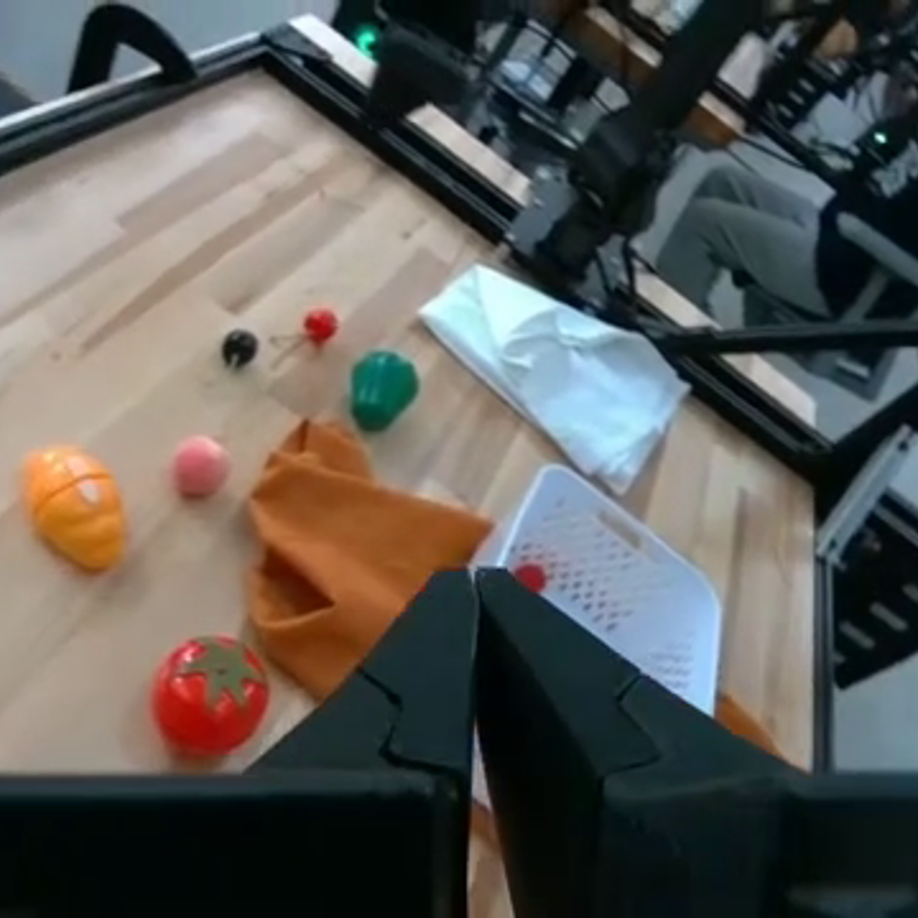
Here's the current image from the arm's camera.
(1) If you cut out the red tomato located at (x=210, y=692) and the green pepper located at (x=386, y=373) and pasted them in a row keeping their left-to-right order, which would be leftmost, the red tomato located at (x=210, y=692) or the green pepper located at (x=386, y=373)?
Options: the green pepper | the red tomato
Solution: the red tomato
(2) Suppose the wrist-camera picture is spun 180 degrees. Of the red tomato located at (x=210, y=692) or the red cherry located at (x=322, y=320), which ends up closer to the image's bottom?
Options: the red cherry | the red tomato
Solution: the red cherry
(3) Leaving out the nearer of the red cherry located at (x=322, y=320) and the red tomato located at (x=210, y=692) to the camera, is the red cherry located at (x=322, y=320) the one left?
Options: yes | no
Solution: yes
(4) Picture a shutter sliding down over the image from the top. Which gets covered first: the red cherry located at (x=322, y=320) or the red tomato located at (x=210, y=692)?
Options: the red tomato | the red cherry
Solution: the red cherry
(5) From the camera's view, which way should the green pepper located at (x=386, y=373) not be slid if it is meant to get closer to the red tomato located at (x=210, y=692) sideways: left or right?
Options: left | right
Solution: right
